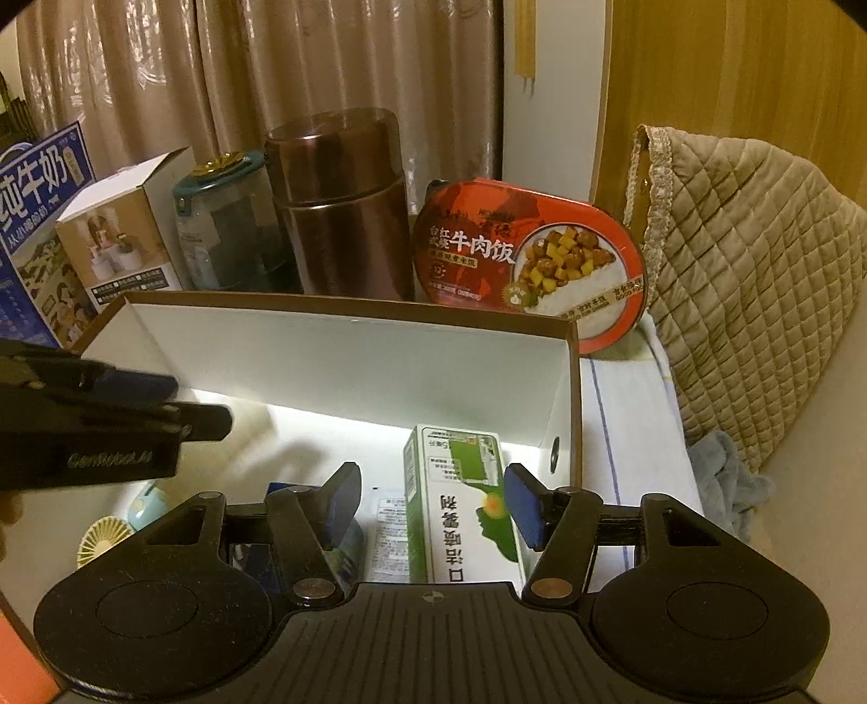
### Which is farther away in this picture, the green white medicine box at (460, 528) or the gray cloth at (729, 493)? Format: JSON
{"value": "gray cloth"}

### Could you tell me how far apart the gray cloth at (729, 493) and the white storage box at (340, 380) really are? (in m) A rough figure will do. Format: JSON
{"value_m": 0.50}

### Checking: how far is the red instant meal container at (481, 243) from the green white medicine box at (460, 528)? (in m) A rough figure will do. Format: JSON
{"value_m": 0.23}

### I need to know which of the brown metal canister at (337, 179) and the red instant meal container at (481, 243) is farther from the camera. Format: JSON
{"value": "red instant meal container"}

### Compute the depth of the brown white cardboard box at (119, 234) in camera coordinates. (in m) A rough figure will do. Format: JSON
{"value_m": 0.29}

